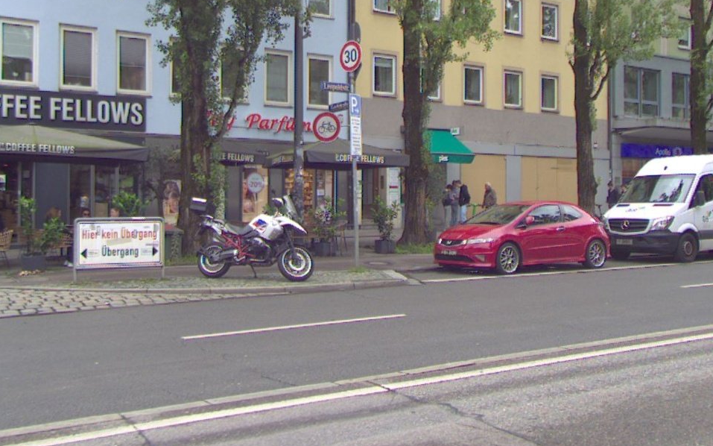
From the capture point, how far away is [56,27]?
20.4 meters

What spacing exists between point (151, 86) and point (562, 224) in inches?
509

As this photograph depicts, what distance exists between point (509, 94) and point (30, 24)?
19726 mm

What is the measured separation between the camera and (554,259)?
665 inches

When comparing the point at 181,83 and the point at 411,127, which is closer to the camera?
the point at 181,83

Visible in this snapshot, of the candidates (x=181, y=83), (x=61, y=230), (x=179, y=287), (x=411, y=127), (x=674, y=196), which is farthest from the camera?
(x=411, y=127)

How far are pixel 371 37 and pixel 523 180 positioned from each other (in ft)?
30.5

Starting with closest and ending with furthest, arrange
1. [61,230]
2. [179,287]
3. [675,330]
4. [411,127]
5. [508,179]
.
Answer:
1. [675,330]
2. [179,287]
3. [61,230]
4. [411,127]
5. [508,179]

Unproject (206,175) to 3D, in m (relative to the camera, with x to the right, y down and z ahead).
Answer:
(-3.47, -1.05, 16.58)

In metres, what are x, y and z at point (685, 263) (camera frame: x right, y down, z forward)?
(6.64, 0.77, 15.64)

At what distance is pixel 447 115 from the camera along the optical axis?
95.7ft

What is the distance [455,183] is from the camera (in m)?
27.2

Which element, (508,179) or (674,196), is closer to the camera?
(674,196)

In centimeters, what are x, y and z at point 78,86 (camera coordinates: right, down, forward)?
(-817, -385, 2076)

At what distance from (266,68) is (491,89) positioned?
10.4 m

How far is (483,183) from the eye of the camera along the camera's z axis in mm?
29061

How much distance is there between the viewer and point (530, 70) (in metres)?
31.8

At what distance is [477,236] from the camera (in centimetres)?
1486

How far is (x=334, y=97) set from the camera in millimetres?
26025

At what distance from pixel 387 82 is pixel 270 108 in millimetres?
5271

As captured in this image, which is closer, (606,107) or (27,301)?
(27,301)

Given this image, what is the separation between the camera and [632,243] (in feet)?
60.7

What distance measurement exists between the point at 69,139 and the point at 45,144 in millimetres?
492
